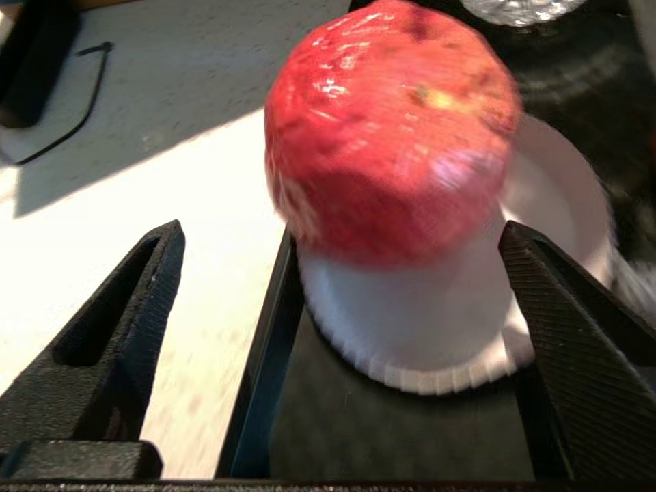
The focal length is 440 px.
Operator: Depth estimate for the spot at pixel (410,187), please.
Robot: ~112 mm
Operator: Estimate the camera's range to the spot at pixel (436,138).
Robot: ~112 mm
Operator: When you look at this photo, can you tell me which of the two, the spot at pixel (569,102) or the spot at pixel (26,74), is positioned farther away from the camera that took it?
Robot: The spot at pixel (26,74)
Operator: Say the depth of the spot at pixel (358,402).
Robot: ~159 mm
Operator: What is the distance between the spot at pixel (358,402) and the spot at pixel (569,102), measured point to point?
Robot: ~143 mm
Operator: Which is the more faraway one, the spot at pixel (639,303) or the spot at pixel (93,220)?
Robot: The spot at pixel (93,220)
